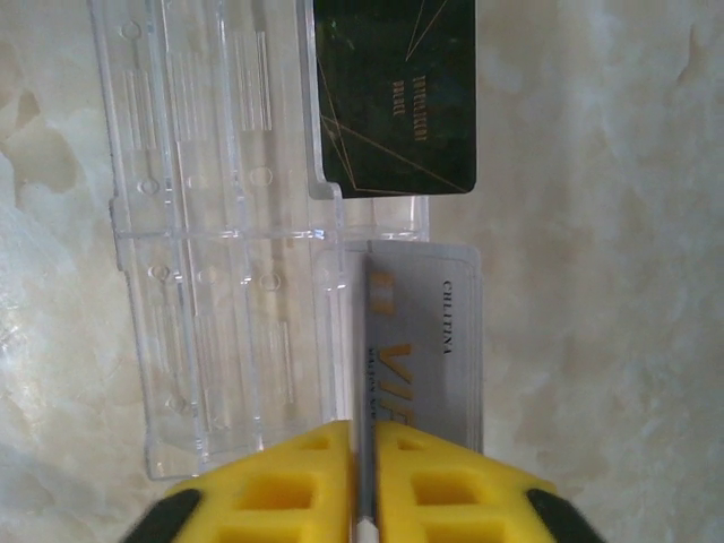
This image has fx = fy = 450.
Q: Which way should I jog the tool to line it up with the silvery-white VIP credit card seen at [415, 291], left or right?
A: right
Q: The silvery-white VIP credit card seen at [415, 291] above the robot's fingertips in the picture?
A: yes
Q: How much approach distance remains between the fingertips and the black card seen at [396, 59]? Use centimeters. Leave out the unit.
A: 4.9
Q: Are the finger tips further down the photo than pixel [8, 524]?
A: no
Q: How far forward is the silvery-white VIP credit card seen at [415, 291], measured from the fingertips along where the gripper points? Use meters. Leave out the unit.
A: 0.021
